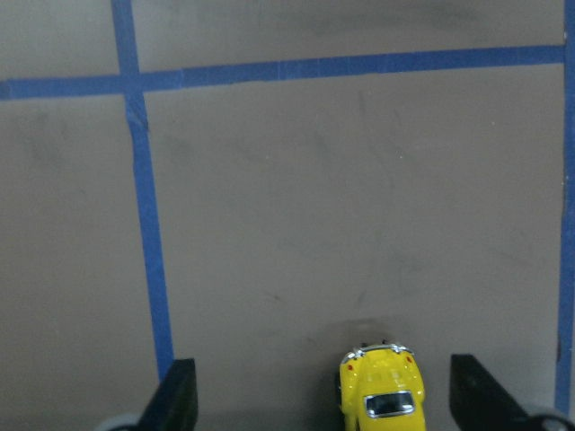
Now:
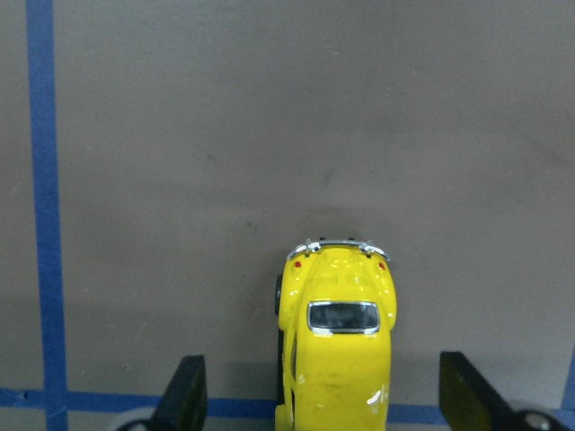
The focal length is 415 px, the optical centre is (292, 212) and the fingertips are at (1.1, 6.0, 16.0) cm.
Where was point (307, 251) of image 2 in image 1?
[355, 357]
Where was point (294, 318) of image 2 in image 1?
[354, 407]
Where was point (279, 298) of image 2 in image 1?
[340, 392]
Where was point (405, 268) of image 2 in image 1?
[424, 355]
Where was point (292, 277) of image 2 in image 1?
[348, 377]
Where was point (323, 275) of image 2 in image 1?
[370, 374]
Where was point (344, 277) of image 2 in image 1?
[385, 374]
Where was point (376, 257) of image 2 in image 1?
[404, 353]
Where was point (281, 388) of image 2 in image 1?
out of view
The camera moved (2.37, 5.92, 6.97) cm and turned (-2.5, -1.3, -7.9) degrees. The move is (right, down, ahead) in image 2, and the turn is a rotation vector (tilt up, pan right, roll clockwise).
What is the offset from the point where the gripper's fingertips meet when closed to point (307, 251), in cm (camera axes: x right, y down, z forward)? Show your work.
In image 1: (355, 357)
Lens distortion: small
Without the rotation = (355, 357) rotated by (2.5, 1.3, 7.9) degrees = (345, 345)
Shift in y = 345 − 251 = 94 px
Pixels from centre = 345 − 212 = 133 px
Depth = (focal length × move down − pixels from centre × move ahead) / shift = (415 × 5.92 − 133 × 6.97) / 94 = (2456.8 − 927.01) / 94 = 1529.79 / 94 = 16.3 cm
Right of the camera = (x − centre x) × depth / focal length = (307 − 292) × 16.3 / 415 = 0.6 cm
Down from the camera = (y − centre y) × depth / focal length = (251 − 212) × 16.3 / 415 = 1.5 cm
Offset = (right, down, depth) − fingertips = (0.6, 1.5, 16.3) − (1.1, 6.0, 16.0) = (-0.5, -4.5, 0.3) cm
If I closed now, would that point be between the fingertips? no
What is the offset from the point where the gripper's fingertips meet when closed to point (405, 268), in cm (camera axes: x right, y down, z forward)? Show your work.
In image 1: (424, 355)
Lens distortion: small
Without the rotation = (424, 355) rotated by (2.5, 1.3, 7.9) degrees = (413, 353)
Shift in y = 353 − 268 = 85 px
Pixels from centre = 353 − 212 = 141 px
Depth = (focal length × move down − pixels from centre × move ahead) / shift = (415 × 5.92 − 141 × 6.97) / 85 = (2456.8 − 982.77) / 85 = 1474.03 / 85 = 17.3 cm
Right of the camera = (x − centre x) × depth / focal length = (405 − 292) × 17.3 / 415 = 4.7 cm
Down from the camera = (y − centre y) × depth / focal length = (268 − 212) × 17.3 / 415 = 2.3 cm
Offset = (right, down, depth) − fingertips = (4.7, 2.3, 17.3) − (1.1, 6.0, 16.0) = (3.6, -3.7, 1.3) cm
If I closed now, would that point be between the fingertips? no
